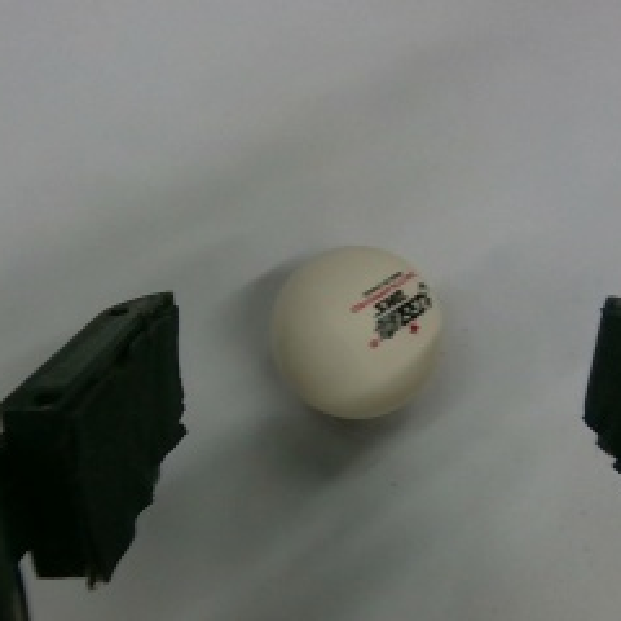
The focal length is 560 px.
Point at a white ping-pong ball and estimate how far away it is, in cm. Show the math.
Location: (355, 327)
Edge pixels: (333, 414), (375, 248)
Size in pixels = √((375 - 333)² + (414 - 248)²) = 171 px
Physical size ≈ 3.7 cm
Distance = focal length × physical size / size in pixels = 560 × 3.7 / 171 = 12.1 cm
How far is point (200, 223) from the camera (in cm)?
15.5
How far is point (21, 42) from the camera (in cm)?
16.4
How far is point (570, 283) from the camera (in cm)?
15.8
